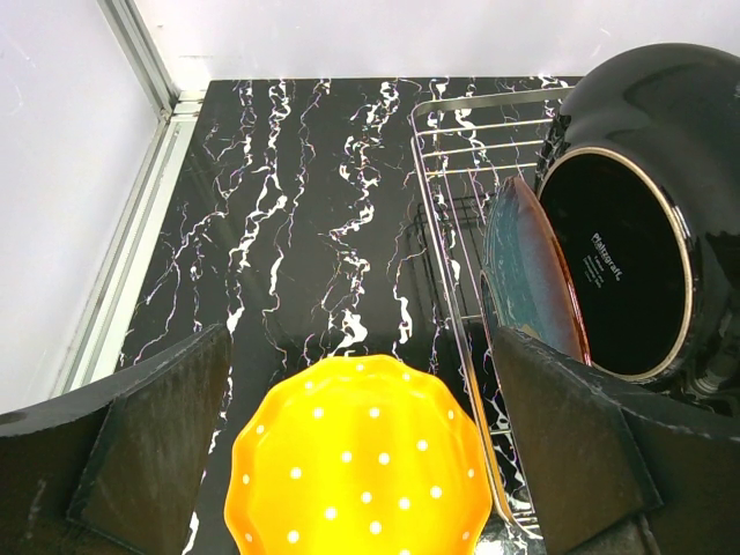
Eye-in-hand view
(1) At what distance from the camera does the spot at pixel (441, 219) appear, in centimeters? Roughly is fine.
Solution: 53 cm
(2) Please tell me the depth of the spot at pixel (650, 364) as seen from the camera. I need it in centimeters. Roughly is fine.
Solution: 21 cm
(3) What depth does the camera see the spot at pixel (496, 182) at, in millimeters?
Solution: 556 mm
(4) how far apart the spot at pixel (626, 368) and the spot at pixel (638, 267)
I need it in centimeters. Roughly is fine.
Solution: 5 cm
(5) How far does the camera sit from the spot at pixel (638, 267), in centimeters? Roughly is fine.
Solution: 21 cm
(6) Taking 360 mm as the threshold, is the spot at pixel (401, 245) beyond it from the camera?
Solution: Yes
